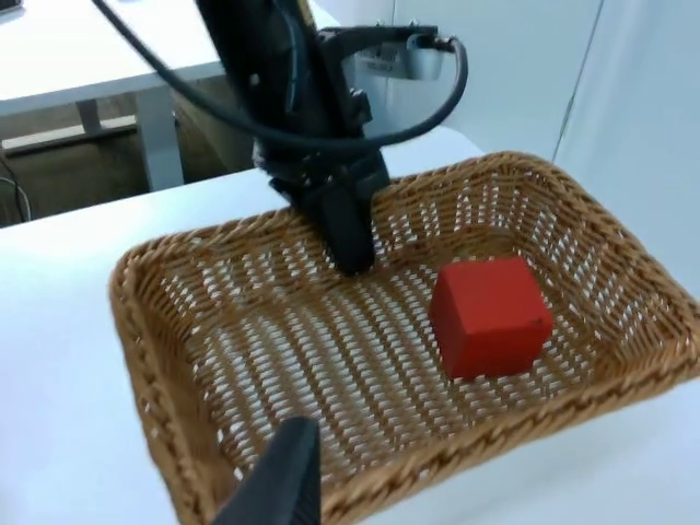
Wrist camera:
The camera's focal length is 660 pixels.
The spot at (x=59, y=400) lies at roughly 60.1 cm from the camera.
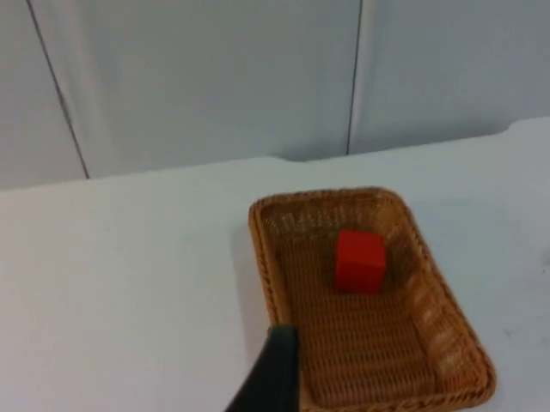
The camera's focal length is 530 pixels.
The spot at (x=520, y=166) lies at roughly 79.3 cm from the camera.
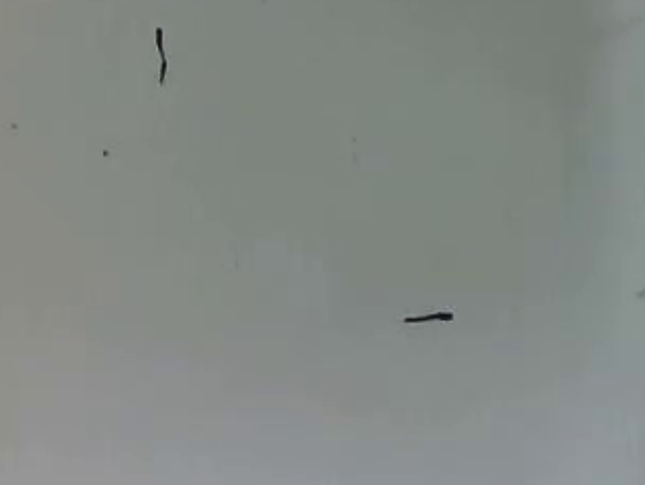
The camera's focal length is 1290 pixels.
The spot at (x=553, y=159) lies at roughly 35.8 cm from the camera.
